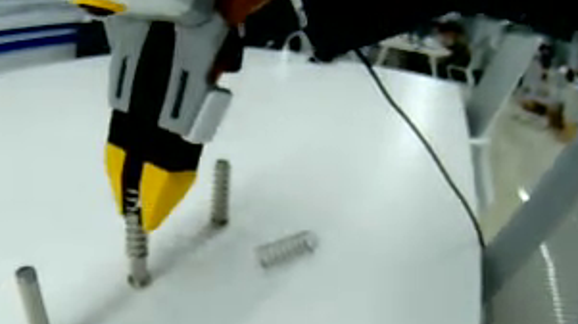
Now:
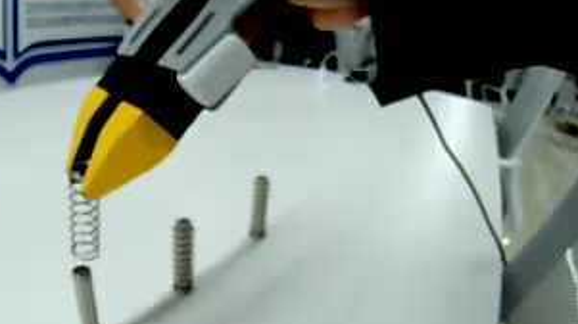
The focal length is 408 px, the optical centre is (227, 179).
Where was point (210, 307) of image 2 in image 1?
[172, 299]
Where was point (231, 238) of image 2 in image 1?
[190, 226]
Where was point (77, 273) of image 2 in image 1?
[21, 274]
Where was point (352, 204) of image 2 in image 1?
[318, 185]
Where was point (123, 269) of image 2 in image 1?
[78, 263]
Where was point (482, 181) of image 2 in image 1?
[454, 161]
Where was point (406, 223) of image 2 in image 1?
[375, 204]
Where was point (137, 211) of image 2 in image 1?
[93, 200]
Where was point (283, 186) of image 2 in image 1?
[240, 168]
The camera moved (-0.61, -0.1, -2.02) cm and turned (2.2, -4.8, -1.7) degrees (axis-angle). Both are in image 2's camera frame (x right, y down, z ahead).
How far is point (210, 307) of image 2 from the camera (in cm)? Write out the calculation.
Match in image 1: (172, 299)
Lens distortion: small
With the camera's turn undone = (172, 299) rotated by (-2.2, 4.8, 1.7) degrees = (202, 314)
Shift in x = 202 − 210 = -8 px, too small to triangulate
Depth by eye ≈ 27.8 cm
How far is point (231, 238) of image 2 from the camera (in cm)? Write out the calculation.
Match in image 1: (190, 226)
Lens distortion: small
With the camera's turn undone = (190, 226) rotated by (-2.2, 4.8, 1.7) degrees = (223, 241)
Shift in x = 223 − 231 = -8 px, too small to triangulate
Depth by eye ≈ 36.8 cm
